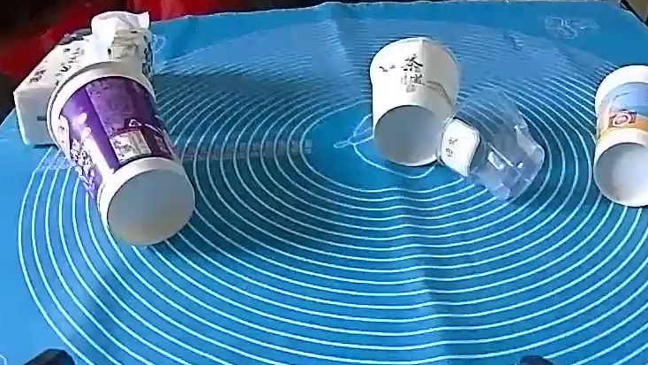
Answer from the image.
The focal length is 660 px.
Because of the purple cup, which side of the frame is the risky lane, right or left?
Left.
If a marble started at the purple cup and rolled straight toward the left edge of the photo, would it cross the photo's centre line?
No.
